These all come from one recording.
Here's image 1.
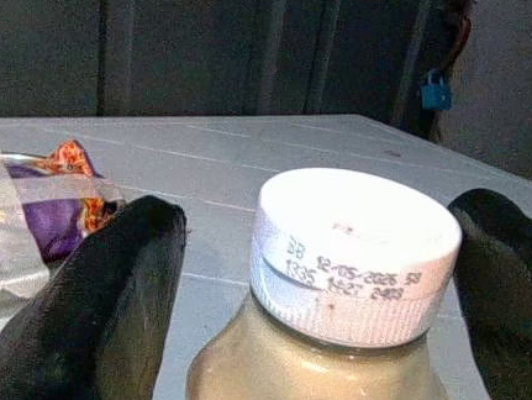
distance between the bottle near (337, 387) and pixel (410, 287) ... 19 mm
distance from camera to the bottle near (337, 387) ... 77 mm
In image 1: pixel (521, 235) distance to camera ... 77 mm
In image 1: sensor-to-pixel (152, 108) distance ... 642 mm
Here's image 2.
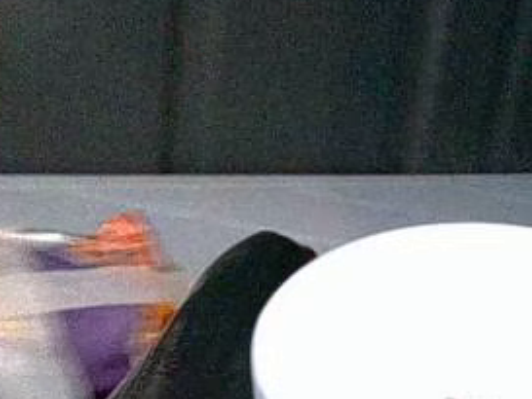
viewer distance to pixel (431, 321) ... 62 mm
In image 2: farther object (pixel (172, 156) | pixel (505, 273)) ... pixel (172, 156)
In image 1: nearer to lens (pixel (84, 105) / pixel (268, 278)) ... pixel (268, 278)
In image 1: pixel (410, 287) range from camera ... 73 mm
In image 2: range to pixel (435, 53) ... 734 mm
